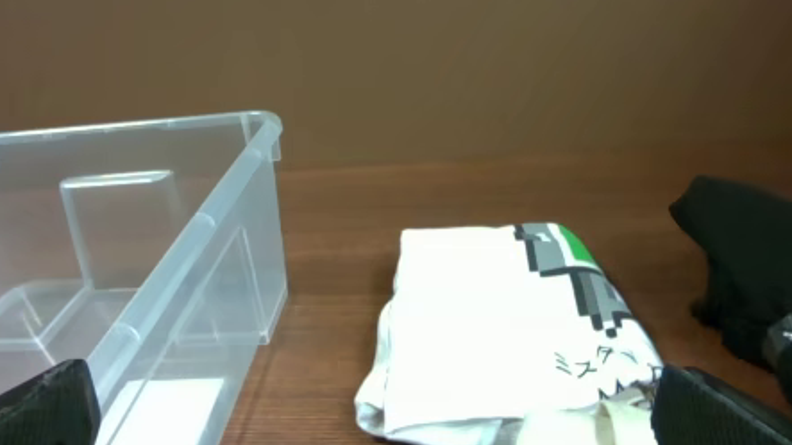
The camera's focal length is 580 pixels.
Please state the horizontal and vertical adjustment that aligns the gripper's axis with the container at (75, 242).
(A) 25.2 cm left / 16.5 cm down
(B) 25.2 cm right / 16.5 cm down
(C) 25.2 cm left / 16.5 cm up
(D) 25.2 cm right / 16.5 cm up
A
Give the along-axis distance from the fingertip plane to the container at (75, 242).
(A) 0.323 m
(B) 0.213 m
A
